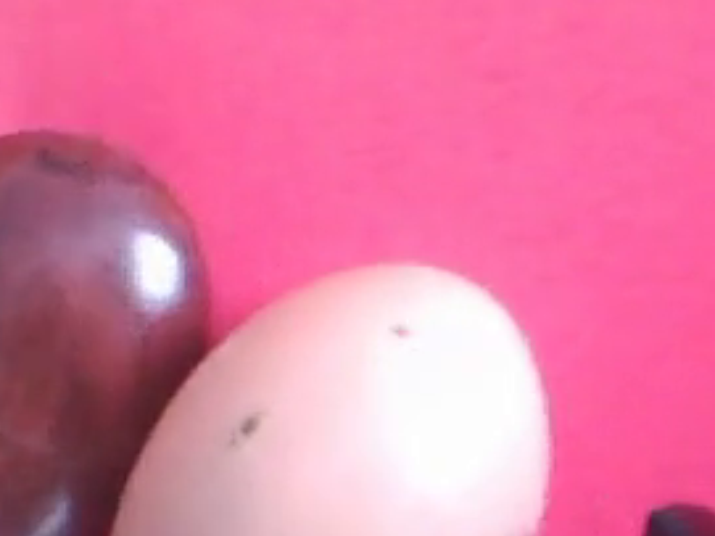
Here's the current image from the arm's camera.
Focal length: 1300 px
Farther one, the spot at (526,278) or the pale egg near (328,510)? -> the spot at (526,278)
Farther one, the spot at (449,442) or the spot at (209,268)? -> the spot at (209,268)
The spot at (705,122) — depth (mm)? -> 155 mm
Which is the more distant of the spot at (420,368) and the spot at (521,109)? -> the spot at (521,109)
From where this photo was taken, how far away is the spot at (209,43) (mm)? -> 151 mm
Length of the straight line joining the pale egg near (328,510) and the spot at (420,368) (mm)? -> 17 mm
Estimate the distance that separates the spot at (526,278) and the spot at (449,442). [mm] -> 38 mm
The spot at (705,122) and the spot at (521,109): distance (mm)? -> 22 mm
